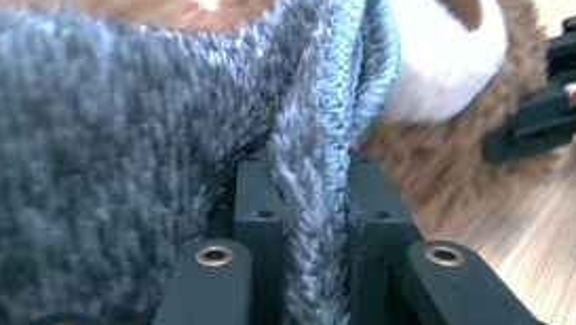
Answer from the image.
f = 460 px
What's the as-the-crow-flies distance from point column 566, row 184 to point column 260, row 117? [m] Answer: 0.201 metres
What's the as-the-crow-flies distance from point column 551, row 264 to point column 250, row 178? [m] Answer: 0.174 metres
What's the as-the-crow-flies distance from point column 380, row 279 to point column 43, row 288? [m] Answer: 0.059 metres
